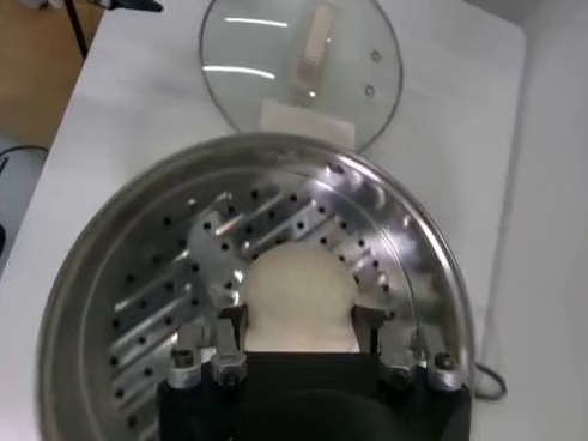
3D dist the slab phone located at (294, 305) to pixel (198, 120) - Slab phone not visible.
